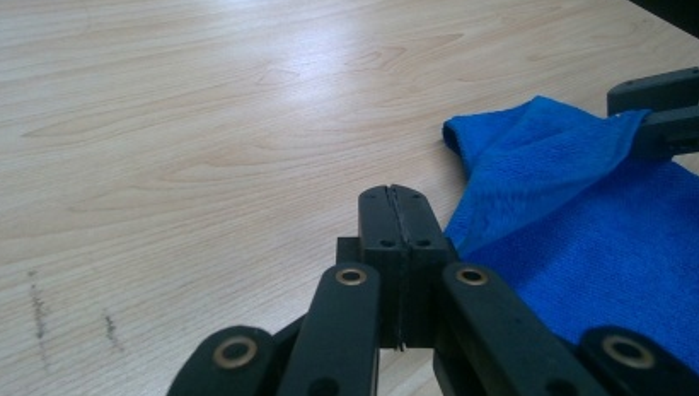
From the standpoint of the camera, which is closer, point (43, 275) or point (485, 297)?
point (485, 297)

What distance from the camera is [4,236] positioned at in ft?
0.51

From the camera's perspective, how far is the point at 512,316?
6.0 centimetres

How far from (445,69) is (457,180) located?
4.64 inches

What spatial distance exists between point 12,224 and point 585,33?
1.618 feet

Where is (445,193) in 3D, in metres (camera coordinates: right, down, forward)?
(0.056, -0.003, 0.215)

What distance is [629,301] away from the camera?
183 millimetres

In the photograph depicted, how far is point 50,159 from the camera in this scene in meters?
0.18

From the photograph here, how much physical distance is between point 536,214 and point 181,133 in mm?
191

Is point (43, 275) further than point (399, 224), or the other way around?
point (43, 275)

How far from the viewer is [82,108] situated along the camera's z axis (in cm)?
20.4

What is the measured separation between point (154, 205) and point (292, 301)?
8.1 centimetres

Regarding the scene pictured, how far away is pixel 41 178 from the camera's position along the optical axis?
0.572 feet

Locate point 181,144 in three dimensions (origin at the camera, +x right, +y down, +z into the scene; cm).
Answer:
(-9.2, -2.9, 20.2)

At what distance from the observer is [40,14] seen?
24.5 centimetres

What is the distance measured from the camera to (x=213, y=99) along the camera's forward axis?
0.23 meters

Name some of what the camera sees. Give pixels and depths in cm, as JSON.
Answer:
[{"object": "cloth", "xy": [587, 229], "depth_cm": 20.7}]
